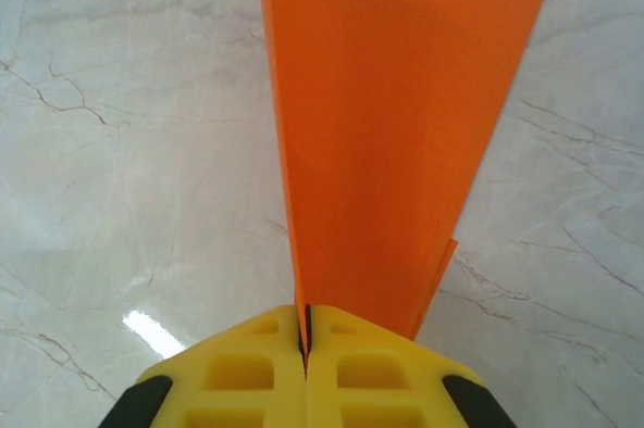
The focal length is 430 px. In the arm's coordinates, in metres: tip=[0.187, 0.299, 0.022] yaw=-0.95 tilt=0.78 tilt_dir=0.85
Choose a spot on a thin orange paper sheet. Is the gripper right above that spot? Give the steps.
Thin orange paper sheet: pixel (399, 9)
Spot straight below the gripper: (318, 325)
Error right in the picture ≈ 0.026 m
Error up in the picture ≈ 0.085 m
Picture right, in the arm's axes = (cos(yaw), sin(yaw)) = (cos(-0.95), sin(-0.95)) = (0.582, -0.813)
Picture up, in the arm's axes = (-sin(yaw), cos(yaw)) = (0.813, 0.582)
Move = error right × picture right + error up × picture up = 0.026 × (0.582, -0.813) + 0.085 × (0.813, 0.582) = (0.084, 0.028) m
Target = tip + move = (0.187, 0.299) + (0.084, 0.028) = (0.271, 0.327) m
Length of the move = √(0.084² + 0.028²) = 0.089 m
Lined up (within 0.02 m)? 0.089 ≥ 0.02, so no
